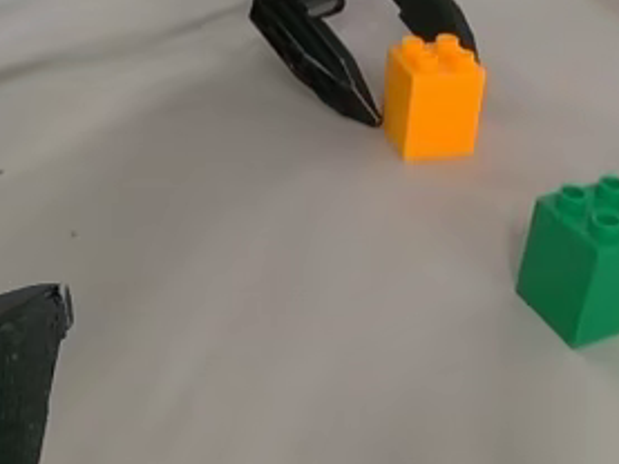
**The arm sets a ruler down so it separates the green cube @ <600, 250> from the orange-yellow cube @ <434, 79>. Which side of the ruler is the green cube @ <600, 250> on in the image, right or left? Answer in JSON.**
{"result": "right"}

**For someone standing across from the camera and looking straight back at it, is the green cube @ <600, 250> to the right or left of the orange-yellow cube @ <434, 79>? Answer in JSON.**
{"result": "left"}

